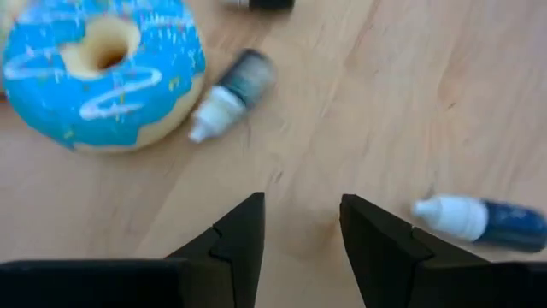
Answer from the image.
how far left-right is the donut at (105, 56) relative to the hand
Left by 3.3 inches
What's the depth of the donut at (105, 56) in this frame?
4.7 inches
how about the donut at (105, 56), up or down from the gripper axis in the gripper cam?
Up
